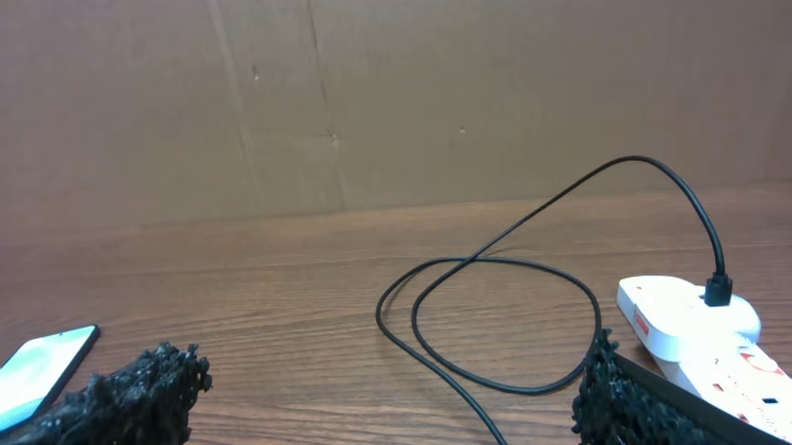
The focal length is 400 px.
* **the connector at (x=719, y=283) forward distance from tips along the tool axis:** 15.5 cm
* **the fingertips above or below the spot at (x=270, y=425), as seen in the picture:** above
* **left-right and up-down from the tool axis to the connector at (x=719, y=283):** 21.8 cm right and 7.8 cm down
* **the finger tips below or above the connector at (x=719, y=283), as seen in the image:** below
